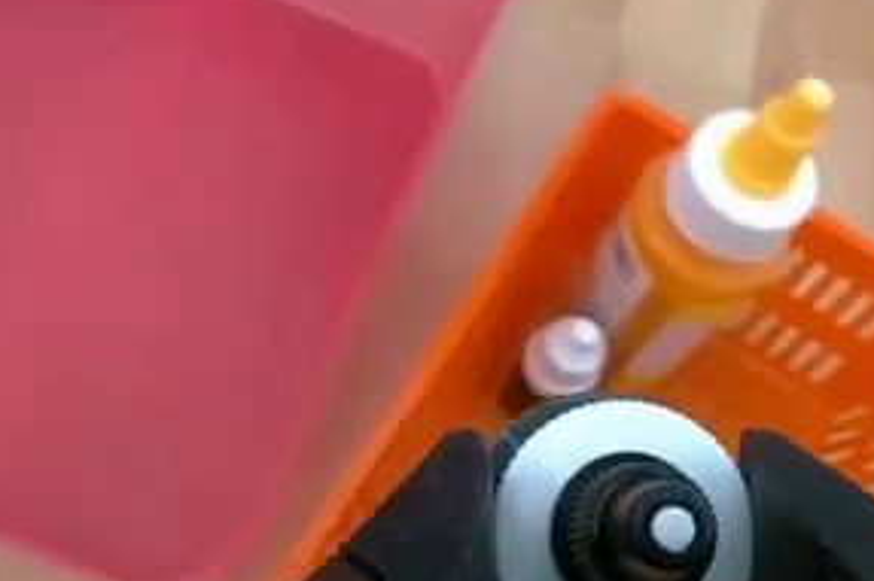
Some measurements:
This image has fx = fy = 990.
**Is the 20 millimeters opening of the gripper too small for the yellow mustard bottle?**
Yep.

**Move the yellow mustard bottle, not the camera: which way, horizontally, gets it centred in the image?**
Left.

